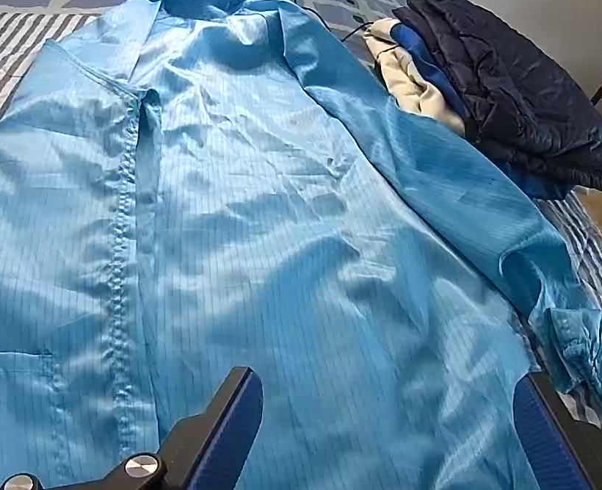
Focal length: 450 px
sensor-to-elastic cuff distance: 332 mm
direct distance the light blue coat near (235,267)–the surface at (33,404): 167 mm
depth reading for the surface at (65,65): 398 mm
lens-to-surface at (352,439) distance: 260 mm
